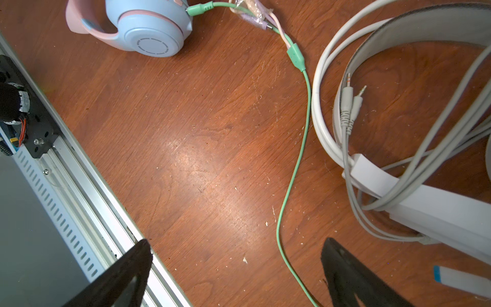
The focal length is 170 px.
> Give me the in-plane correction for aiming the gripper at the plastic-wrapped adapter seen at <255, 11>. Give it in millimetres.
right: 29 millimetres and up: 134 millimetres
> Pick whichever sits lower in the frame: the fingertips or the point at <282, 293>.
the point at <282, 293>
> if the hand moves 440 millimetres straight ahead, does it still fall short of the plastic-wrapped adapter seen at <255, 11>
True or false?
false
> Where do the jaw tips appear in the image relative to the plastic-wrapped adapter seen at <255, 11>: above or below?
below
